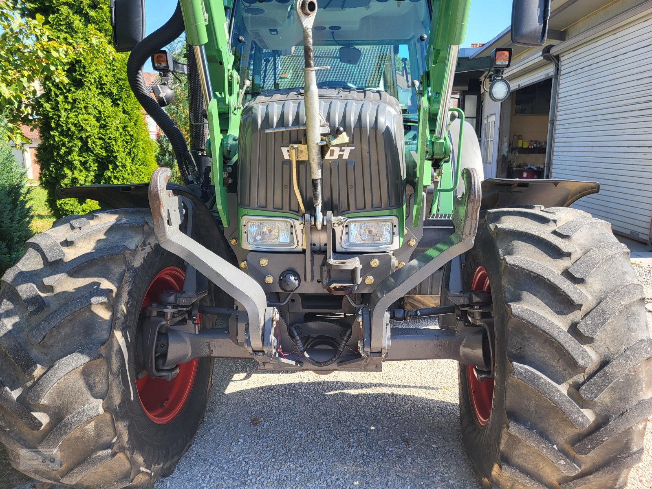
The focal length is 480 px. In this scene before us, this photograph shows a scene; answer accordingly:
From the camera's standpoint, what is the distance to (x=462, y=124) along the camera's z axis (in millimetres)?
2688

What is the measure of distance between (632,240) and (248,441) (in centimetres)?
826

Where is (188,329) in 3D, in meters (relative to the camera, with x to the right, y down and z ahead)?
(-0.73, 0.45, 2.54)

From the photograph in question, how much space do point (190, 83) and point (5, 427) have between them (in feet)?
10.7

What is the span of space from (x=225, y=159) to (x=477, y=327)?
1.68 metres

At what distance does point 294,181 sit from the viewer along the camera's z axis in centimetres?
228

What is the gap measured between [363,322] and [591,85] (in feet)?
33.0

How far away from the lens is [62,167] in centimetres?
789

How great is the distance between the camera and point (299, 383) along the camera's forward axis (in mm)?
3611

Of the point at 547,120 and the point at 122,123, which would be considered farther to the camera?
the point at 547,120

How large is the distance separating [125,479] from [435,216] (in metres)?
2.33

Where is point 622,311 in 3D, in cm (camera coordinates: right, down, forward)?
(122, 28, 196)

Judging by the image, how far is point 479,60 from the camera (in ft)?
11.4

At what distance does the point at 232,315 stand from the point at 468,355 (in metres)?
1.19

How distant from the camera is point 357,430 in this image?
9.95ft

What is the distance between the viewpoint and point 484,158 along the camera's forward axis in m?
17.4

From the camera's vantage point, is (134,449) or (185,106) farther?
(185,106)

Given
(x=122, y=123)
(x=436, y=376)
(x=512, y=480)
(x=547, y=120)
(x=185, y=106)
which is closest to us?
(x=512, y=480)

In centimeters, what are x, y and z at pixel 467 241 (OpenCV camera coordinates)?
(58, -1, 197)

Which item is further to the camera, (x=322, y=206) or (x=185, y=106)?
(x=185, y=106)

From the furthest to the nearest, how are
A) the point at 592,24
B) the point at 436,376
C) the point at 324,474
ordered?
the point at 592,24 > the point at 436,376 > the point at 324,474

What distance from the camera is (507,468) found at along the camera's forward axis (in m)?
2.04

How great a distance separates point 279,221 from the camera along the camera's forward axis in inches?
94.0
